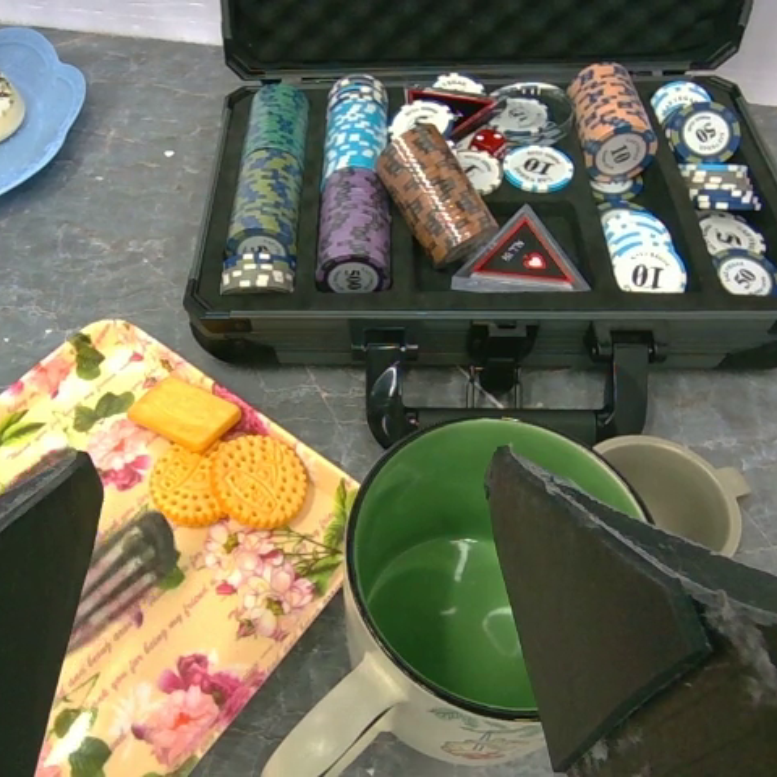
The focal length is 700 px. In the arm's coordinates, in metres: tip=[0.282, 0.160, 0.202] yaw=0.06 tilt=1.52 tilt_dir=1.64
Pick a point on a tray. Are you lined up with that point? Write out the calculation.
Tray: pixel (209, 635)
Spot straight below the gripper: (327, 688)
Gap right in the picture ≈ -0.053 m
Gap up in the picture ≈ 0.023 m
Picture right, in the arm's axes = (cos(yaw), sin(yaw)) = (cos(0.06), sin(0.06)) = (0.998, 0.060)
Picture up, in the arm's axes = (-sin(yaw), cos(yaw)) = (-0.060, 0.998)
Move = gap right · picture right + gap up · picture up = -0.053 · (0.998, 0.060) + 0.023 · (-0.060, 0.998) = (-0.054, 0.020) m
Target = tip + move = (0.282, 0.160) + (-0.054, 0.020) = (0.228, 0.180) m
Length of the move = √((-0.054)² + 0.020²) = 0.058 m
Lined up (within 0.02 m)? 0.058 ≥ 0.02, so no
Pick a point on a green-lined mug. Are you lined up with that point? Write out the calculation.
Green-lined mug: pixel (433, 687)
Spot straight below the gripper: (327, 688)
Gap right in the picture ≈ 0.034 m
Gap up in the picture ≈ -0.025 m
Picture right, in the arm's axes = (cos(yaw), sin(yaw)) = (cos(0.06), sin(0.06)) = (0.998, 0.060)
Picture up, in the arm's axes = (-sin(yaw), cos(yaw)) = (-0.060, 0.998)
Move = gap right · picture right + gap up · picture up = 0.034 · (0.998, 0.060) + (-0.025) · (-0.060, 0.998) = (0.035, -0.023) m
Target = tip + move = (0.282, 0.160) + (0.035, -0.023) = (0.317, 0.137) m
Length of the move = √(0.035² + (-0.023)²) = 0.042 m
Lined up (within 0.02 m)? 0.042 ≥ 0.02, so no
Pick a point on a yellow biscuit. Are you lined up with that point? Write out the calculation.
Yellow biscuit: pixel (190, 416)
Spot straight below the gripper: (327, 688)
Gap right in the picture ≈ -0.067 m
Gap up in the picture ≈ 0.129 m
Picture right, in the arm's axes = (cos(yaw), sin(yaw)) = (cos(0.06), sin(0.06)) = (0.998, 0.060)
Picture up, in the arm's axes = (-sin(yaw), cos(yaw)) = (-0.060, 0.998)
Move = gap right · picture right + gap up · picture up = -0.067 · (0.998, 0.060) + 0.129 · (-0.060, 0.998) = (-0.075, 0.125) m
Target = tip + move = (0.282, 0.160) + (-0.075, 0.125) = (0.207, 0.285) m
Length of the move = √((-0.075)² + 0.125²) = 0.146 m
Lined up (within 0.02 m)? 0.146 ≥ 0.02, so no
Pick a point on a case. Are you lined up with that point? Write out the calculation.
Case: pixel (295, 41)
Spot straight below the gripper: (327, 688)
Gap right in the picture ≈ -0.009 m
Gap up in the picture ≈ 0.394 m
Picture right, in the arm's axes = (cos(yaw), sin(yaw)) = (cos(0.06), sin(0.06)) = (0.998, 0.060)
Picture up, in the arm's axes = (-sin(yaw), cos(yaw)) = (-0.060, 0.998)
Move = gap right · picture right + gap up · picture up = -0.009 · (0.998, 0.060) + 0.394 · (-0.060, 0.998) = (-0.033, 0.393) m
Target = tip + move = (0.282, 0.160) + (-0.033, 0.393) = (0.249, 0.553) m
Length of the move = √((-0.033)² + 0.393²) = 0.394 m
Lined up (within 0.02 m)? 0.394 ≥ 0.02, so no
